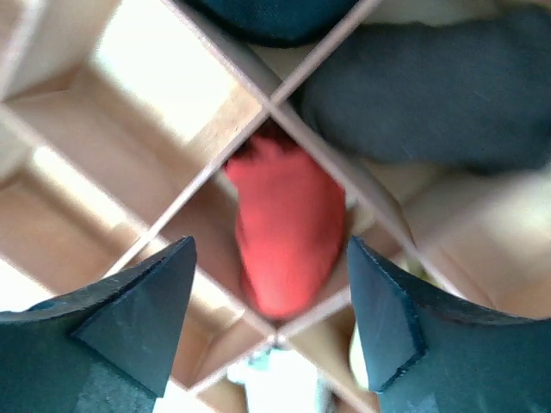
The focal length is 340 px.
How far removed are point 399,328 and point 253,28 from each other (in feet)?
0.371

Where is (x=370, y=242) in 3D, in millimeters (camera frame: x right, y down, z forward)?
(45, 19, 172)

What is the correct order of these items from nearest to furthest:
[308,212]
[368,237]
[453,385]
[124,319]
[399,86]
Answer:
1. [453,385]
2. [124,319]
3. [399,86]
4. [308,212]
5. [368,237]

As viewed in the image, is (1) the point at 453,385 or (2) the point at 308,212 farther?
(2) the point at 308,212

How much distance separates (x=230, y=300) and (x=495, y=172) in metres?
0.131

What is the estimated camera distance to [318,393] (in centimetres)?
19.9

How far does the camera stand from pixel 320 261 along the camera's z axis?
0.534 ft

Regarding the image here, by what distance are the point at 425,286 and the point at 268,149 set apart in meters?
0.076

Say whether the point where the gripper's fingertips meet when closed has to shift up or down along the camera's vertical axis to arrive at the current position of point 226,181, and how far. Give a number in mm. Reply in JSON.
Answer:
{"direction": "up", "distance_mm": 31}

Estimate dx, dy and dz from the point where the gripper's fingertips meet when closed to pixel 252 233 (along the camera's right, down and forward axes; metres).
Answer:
(-0.008, -0.006, 0.002)

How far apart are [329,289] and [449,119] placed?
94mm

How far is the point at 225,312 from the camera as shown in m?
0.235

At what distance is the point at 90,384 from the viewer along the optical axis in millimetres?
71

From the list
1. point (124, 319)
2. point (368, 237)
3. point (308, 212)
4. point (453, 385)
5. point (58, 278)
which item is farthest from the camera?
point (58, 278)

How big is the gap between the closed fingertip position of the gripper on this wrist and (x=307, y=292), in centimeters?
3.4

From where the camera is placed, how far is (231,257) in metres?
0.186

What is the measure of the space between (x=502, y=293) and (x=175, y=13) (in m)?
0.215

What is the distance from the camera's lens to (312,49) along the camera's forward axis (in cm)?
15.3

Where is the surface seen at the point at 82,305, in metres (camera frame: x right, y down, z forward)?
(-0.045, 0.023, 0.076)

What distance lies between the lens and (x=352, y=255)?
143 millimetres

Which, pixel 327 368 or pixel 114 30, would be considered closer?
pixel 114 30

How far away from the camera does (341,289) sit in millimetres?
159

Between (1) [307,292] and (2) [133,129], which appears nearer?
(1) [307,292]

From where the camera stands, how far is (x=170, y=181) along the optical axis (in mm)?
191

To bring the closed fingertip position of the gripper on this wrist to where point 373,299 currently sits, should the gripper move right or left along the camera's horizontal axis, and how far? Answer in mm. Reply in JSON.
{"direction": "right", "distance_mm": 34}

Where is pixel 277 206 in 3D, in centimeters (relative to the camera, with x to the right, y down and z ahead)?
(-0.2, 0.1, 14.4)

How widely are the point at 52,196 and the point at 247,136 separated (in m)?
0.159
